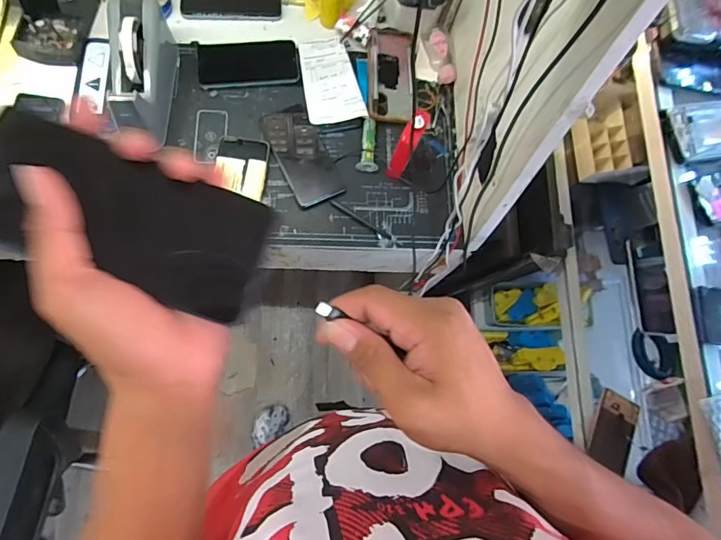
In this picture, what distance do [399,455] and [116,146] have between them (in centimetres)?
26.8

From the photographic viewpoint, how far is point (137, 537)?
0.25 metres

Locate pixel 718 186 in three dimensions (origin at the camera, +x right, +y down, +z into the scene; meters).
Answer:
(0.475, -0.113, 0.662)

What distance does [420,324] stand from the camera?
0.864ft

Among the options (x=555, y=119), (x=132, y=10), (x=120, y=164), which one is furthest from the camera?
(x=132, y=10)

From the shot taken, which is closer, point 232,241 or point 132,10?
point 232,241

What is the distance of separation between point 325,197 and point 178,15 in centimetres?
38.6

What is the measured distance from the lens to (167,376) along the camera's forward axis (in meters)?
0.23

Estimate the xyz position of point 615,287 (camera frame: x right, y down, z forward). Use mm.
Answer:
(616, 43, 1183)

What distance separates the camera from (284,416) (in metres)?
1.30

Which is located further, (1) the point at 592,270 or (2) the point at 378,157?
(1) the point at 592,270

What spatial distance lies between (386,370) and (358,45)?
0.61m

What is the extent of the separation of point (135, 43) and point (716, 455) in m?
0.87

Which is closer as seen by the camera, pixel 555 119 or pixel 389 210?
pixel 555 119

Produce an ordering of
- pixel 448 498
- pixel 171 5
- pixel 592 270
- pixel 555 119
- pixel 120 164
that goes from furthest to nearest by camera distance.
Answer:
pixel 592 270, pixel 171 5, pixel 555 119, pixel 448 498, pixel 120 164

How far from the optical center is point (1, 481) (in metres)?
0.62

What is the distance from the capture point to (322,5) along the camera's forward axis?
71.2cm

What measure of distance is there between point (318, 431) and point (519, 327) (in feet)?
2.66

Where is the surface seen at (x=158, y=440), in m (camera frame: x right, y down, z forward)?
(-0.112, 0.094, 0.242)

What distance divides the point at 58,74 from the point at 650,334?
108.4 centimetres

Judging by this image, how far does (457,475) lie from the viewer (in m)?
0.31

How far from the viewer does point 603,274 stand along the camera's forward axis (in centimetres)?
120.0

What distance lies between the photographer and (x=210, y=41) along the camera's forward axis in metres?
0.71
